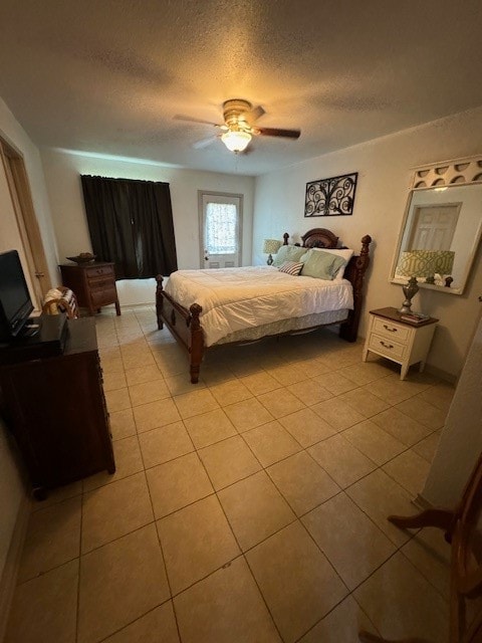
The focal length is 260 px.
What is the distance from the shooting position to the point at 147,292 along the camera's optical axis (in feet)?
15.7

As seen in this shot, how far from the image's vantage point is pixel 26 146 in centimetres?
281

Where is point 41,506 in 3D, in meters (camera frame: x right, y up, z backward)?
(-1.06, -0.99, -1.38)

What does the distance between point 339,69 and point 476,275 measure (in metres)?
2.01

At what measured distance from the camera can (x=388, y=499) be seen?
147cm

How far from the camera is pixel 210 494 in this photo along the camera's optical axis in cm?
147

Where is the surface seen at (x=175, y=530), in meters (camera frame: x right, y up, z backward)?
(-0.33, -1.05, -1.29)

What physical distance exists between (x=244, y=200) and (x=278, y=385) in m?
3.96

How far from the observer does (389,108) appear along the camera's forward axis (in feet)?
7.12

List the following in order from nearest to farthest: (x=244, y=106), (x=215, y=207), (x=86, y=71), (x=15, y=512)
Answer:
(x=15, y=512) → (x=86, y=71) → (x=244, y=106) → (x=215, y=207)

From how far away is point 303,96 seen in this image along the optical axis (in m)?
2.02

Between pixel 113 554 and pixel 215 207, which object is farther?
pixel 215 207

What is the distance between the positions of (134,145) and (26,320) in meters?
2.89

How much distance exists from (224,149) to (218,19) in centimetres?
216

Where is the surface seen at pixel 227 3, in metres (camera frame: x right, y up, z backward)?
(-0.06, 1.47, -1.19)

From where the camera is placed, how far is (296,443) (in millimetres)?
1837

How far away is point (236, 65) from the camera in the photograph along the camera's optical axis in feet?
5.39

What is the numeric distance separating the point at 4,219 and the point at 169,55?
157cm

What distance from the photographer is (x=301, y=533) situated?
1.29 meters

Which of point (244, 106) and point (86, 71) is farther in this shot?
point (244, 106)

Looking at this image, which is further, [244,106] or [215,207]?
[215,207]

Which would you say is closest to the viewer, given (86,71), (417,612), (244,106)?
(417,612)

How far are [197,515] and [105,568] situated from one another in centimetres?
43
